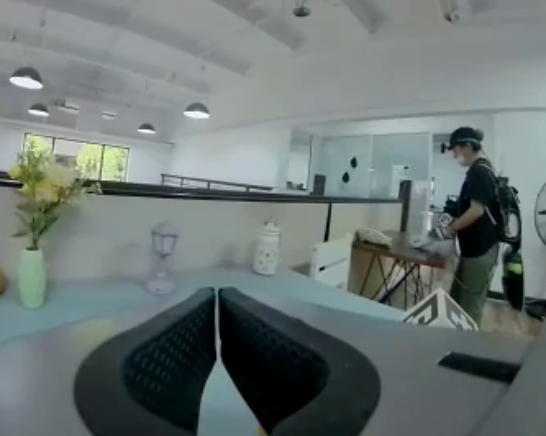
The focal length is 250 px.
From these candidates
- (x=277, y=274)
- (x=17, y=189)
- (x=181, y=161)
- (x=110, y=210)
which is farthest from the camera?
(x=181, y=161)

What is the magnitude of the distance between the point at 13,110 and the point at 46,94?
0.82 m

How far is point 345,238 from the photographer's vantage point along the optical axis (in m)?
1.27

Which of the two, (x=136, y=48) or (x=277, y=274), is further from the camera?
(x=136, y=48)

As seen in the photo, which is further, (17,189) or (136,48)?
(136,48)

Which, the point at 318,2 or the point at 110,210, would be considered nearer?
the point at 110,210

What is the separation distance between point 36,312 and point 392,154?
5.12m

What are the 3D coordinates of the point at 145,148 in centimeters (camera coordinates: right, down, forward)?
(-274.0, -146.2, 469.9)

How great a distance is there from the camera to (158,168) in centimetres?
495.8

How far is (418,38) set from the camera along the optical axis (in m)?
2.90

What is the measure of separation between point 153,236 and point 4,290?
1.250ft

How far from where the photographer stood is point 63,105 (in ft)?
12.01

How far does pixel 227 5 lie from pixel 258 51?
4.788ft

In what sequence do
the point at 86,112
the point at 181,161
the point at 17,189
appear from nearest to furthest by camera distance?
1. the point at 17,189
2. the point at 86,112
3. the point at 181,161

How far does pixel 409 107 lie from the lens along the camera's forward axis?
3174 millimetres

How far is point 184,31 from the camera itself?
331.6cm

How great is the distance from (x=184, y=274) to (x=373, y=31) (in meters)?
4.30

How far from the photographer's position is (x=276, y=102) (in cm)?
446.6

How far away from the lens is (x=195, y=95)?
5.29 metres

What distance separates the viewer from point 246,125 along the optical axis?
4875 millimetres

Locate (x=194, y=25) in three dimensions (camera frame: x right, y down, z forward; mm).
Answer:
(-1179, -3190, 3168)

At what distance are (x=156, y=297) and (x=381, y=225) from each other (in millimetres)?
2036

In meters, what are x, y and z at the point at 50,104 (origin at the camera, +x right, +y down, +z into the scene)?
(-4.671, -2.279, 3.491)
